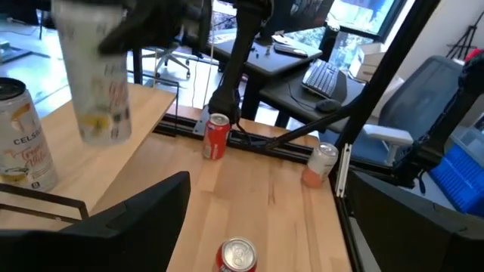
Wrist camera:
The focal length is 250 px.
Input: How far ahead, along the approach direction, is the white can @ <86, 21> from the gripper fingers?
(1) 13 centimeters
(2) 23 centimeters
Output: (1)
Input: How far should the fingers shift up or down, in the wrist frame, to be in line with the white can @ <86, 21>?
(1) down 8 centimeters
(2) up 8 centimeters
Output: (2)
Input: How far apart sideways are the gripper tips and the slim can @ <236, 257>, and in what direction?
(1) left 2 centimeters
(2) right 2 centimeters
Output: (1)
Input: left or right to line up w/ the white can @ <86, 21>?
(1) left
(2) right
Output: (1)
Input: Along the gripper's axis, how far is the slim can @ <236, 257> ahead of the jaws?
(1) 9 centimeters
(2) 18 centimeters
Output: (2)
